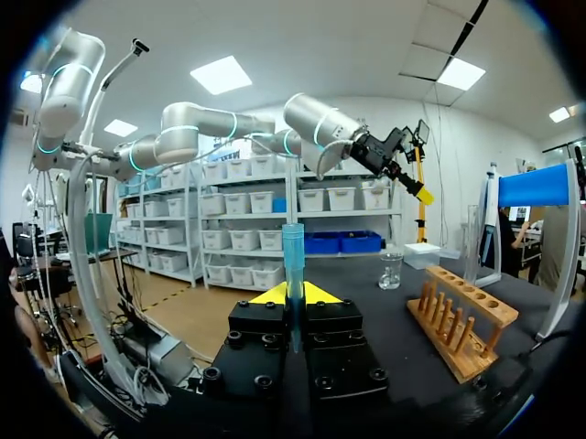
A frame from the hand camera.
(1) So how far away from us is the blue stopper at (293, 249) in this picture, in centimetres? Digits only.
Solution: 10
(2) Depth check: which is nearer the camera, pixel (280, 271) or pixel (333, 364)?
Solution: pixel (333, 364)
(3) What's the as-the-crow-flies distance from pixel (336, 173) to the blue stopper at (293, 249), in centimetres? Digits only.
Solution: 192
